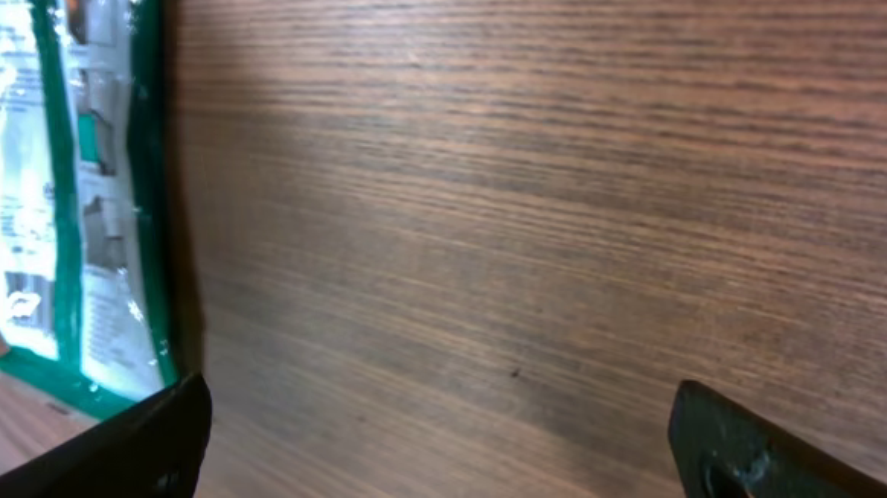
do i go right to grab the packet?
No.
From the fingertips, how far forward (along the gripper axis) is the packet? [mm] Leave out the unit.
139
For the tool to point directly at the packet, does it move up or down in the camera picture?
up
